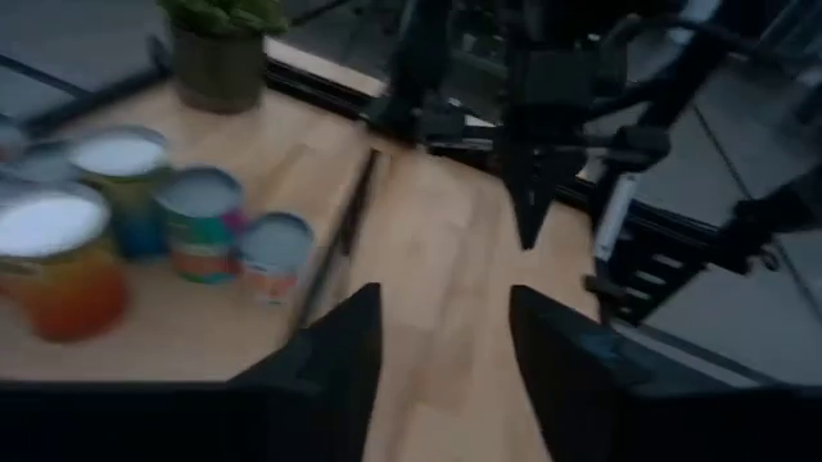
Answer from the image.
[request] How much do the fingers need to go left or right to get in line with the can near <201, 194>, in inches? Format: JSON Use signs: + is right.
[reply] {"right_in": -7.1}
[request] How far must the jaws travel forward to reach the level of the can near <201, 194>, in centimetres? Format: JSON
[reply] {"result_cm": 22.4}
